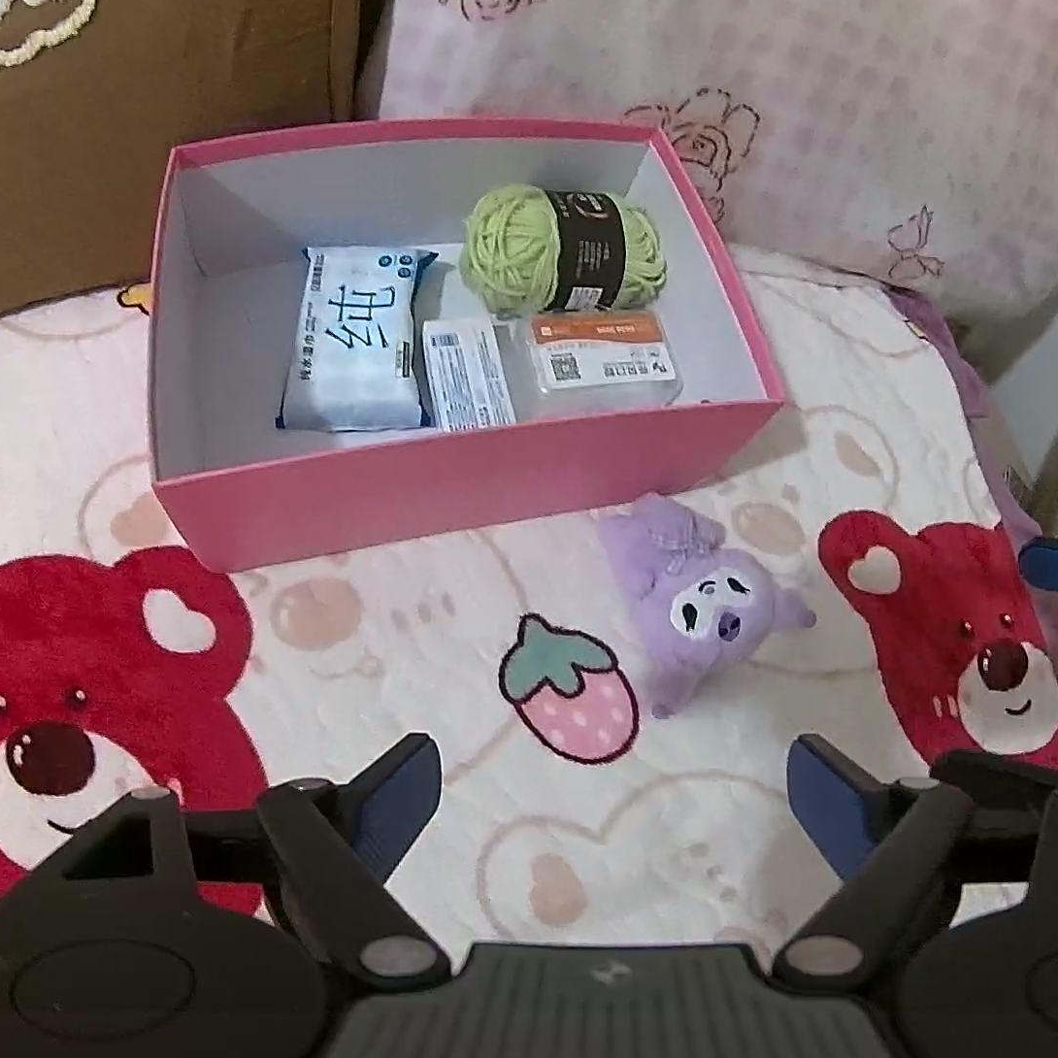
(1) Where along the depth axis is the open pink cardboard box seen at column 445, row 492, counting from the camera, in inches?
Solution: 12.8 inches
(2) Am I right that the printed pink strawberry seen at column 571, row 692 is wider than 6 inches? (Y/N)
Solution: N
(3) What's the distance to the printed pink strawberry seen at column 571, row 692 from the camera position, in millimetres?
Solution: 368 millimetres
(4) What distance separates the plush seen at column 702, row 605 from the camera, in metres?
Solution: 0.367 metres
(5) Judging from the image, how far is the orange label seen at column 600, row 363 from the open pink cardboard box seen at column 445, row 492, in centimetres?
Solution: 13.0 centimetres
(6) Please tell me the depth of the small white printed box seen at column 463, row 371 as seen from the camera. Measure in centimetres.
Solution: 38.0 centimetres
